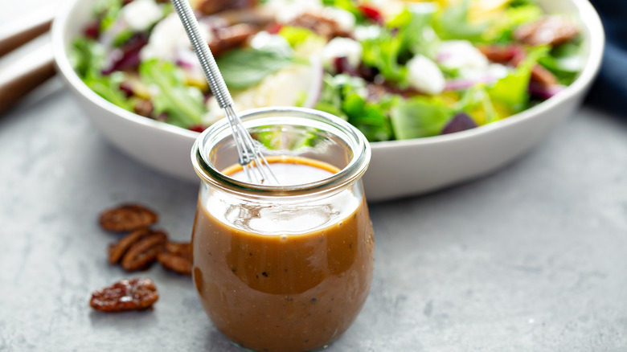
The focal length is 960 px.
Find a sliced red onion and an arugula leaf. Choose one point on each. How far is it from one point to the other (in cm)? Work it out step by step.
Sliced red onion: pixel (314, 83), depth ≈ 47.2 cm
Arugula leaf: pixel (252, 64), depth ≈ 48.7 cm
Difference across the image ≈ 3.3 cm
Depth difference = 48.7 - 47.2 = 1.5 cm
Total distance = √(difference across the image² + depth difference²) = √(3.3² + 1.5²) = 3.6 cm
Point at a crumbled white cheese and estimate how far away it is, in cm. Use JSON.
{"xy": [485, 72], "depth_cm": 51.7}
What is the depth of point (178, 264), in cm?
41.2
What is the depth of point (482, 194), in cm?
46.9
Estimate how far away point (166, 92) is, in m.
0.47
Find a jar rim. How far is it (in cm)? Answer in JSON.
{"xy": [271, 120], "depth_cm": 37.3}
